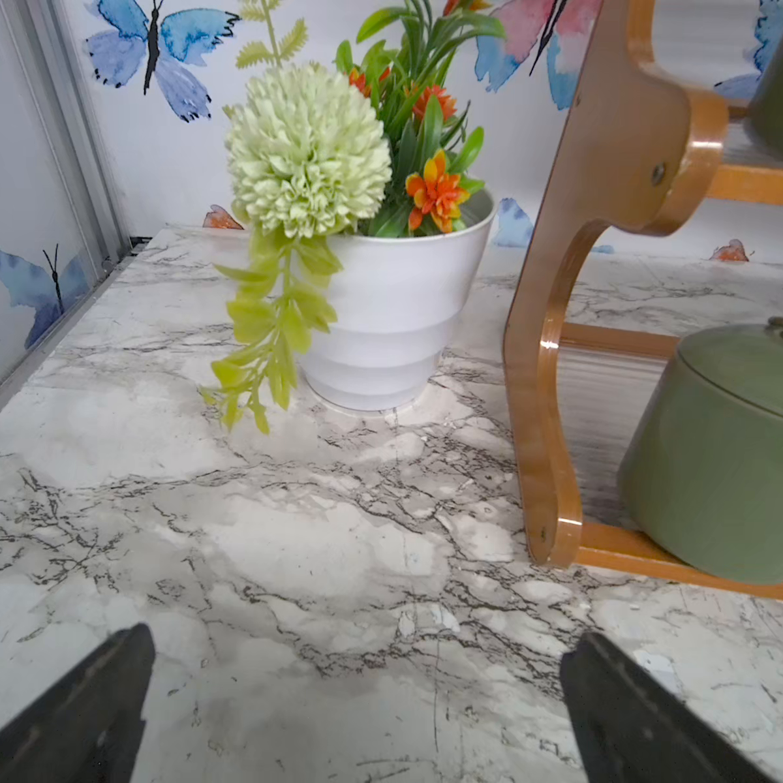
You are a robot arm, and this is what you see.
To back off from the sage green canister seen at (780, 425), should the gripper head left or right in the camera's view?
Options: left | right
=> left
In the camera's view, would moving the gripper a little to the right bring it sideways nearer to the sage green canister?
Options: no | yes
=> yes
